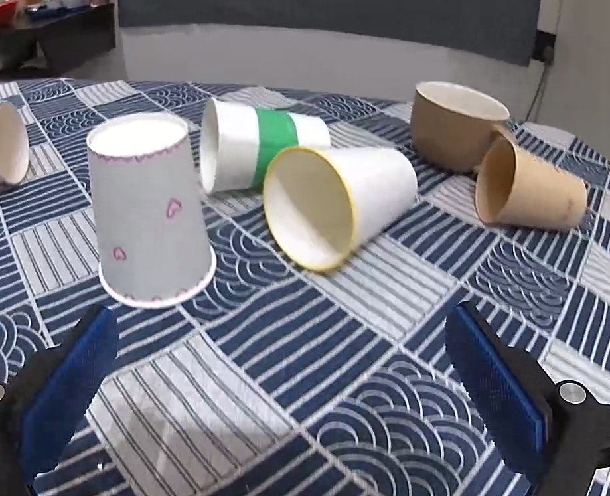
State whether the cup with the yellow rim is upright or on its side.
On its side
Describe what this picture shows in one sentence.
Several white and brown cups are scattered on a table covered with a blue and white patterned cloth, with the dark and blue fingers of a gripper at the lower edges.
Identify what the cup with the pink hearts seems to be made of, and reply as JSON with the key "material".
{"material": "paper"}
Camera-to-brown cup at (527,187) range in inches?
11.0 inches
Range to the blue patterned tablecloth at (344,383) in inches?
7.8 inches
